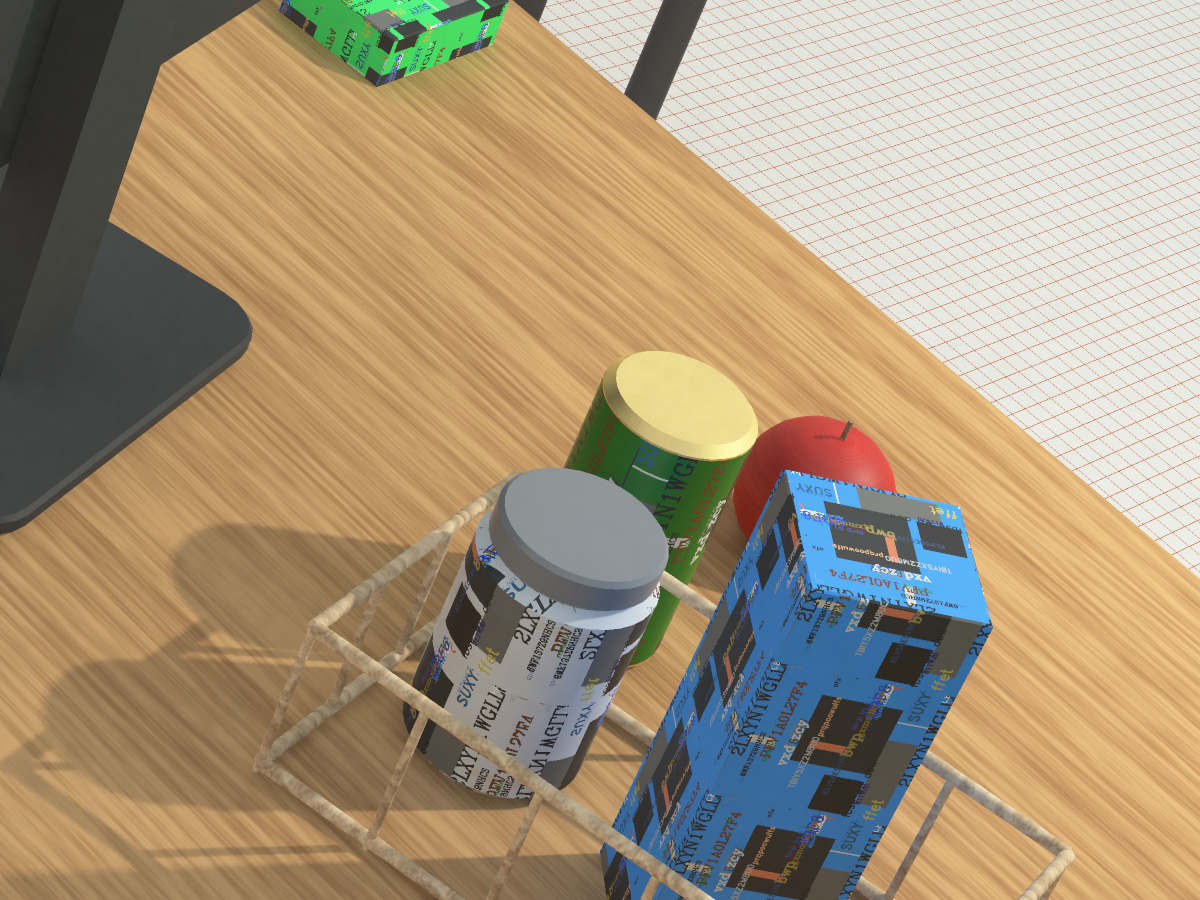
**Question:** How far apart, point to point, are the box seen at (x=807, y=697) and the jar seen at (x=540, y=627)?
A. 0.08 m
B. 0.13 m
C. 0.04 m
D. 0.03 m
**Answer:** B. 0.13 m

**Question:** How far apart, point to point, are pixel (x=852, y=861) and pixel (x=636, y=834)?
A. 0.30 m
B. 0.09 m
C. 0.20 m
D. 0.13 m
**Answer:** B. 0.09 m

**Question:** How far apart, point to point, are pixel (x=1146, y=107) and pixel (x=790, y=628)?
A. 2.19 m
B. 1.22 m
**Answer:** A. 2.19 m

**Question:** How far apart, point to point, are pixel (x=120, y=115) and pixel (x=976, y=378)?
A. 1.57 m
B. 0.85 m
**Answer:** A. 1.57 m

